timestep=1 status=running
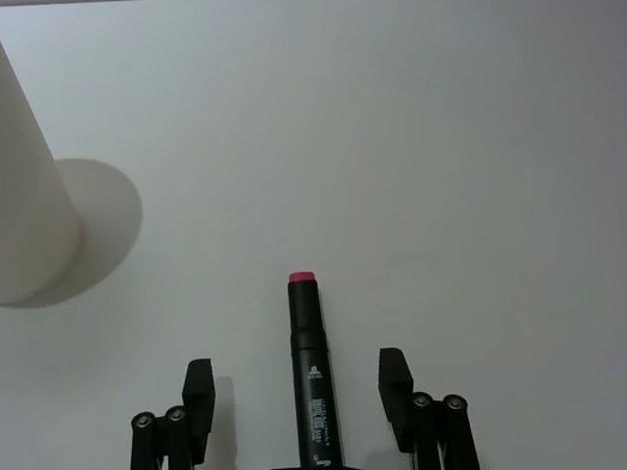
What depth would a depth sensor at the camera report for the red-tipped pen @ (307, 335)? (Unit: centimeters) It's 20.5 cm away.
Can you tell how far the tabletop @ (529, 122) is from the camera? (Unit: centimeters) Roughly 29.7 cm from the viewpoint.
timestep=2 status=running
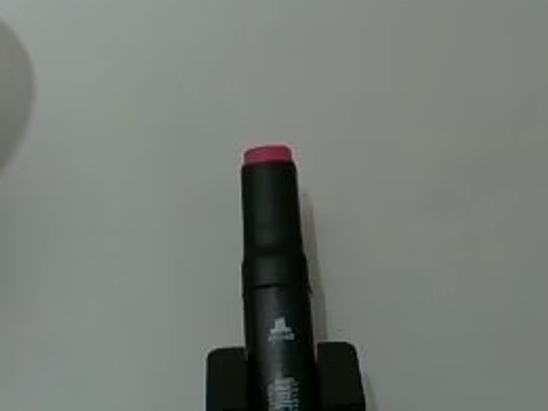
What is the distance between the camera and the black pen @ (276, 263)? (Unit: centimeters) Roughly 17.5 cm.
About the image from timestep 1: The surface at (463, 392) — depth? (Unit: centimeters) Looks like 21.4 cm.
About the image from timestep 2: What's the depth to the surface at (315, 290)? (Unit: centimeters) 21.3 cm.
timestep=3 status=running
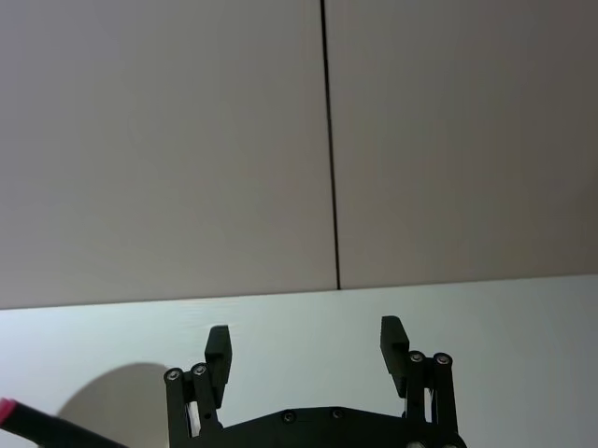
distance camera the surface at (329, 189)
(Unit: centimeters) The depth is 38.8 cm.
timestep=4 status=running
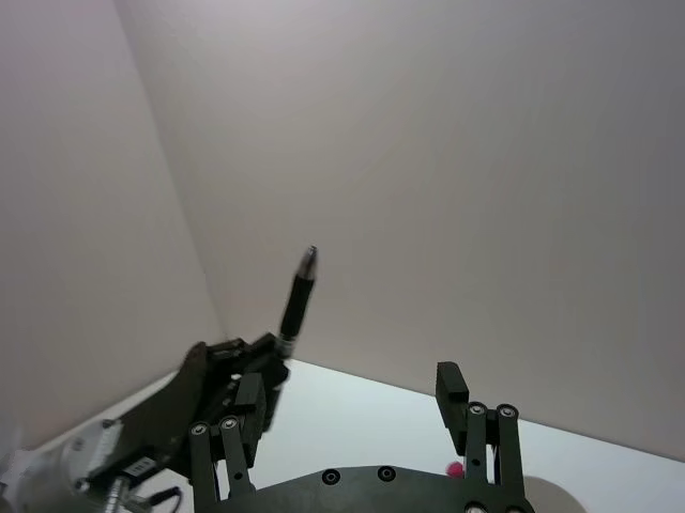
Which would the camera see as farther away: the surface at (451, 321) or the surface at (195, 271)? Farther: the surface at (195, 271)
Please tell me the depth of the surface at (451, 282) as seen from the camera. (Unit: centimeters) I'd say 52.4 cm.
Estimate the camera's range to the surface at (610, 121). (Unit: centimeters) It's 36.5 cm away.
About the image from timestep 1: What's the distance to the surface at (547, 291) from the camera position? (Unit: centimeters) Roughly 24.2 cm from the viewpoint.
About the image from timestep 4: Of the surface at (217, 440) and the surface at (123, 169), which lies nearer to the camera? The nearer one is the surface at (217, 440).
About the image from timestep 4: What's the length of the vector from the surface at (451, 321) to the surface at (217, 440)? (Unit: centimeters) My estimate is 44.7 cm.
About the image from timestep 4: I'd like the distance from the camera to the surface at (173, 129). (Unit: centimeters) I'd estimate 74.4 cm.
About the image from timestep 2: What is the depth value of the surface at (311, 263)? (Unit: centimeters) Somewhere near 21.6 cm.
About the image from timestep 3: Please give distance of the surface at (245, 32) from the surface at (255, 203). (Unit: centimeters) About 16.6 cm apart.
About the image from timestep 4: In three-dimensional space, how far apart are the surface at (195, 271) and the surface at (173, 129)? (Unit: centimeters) The distance is about 29.0 cm.
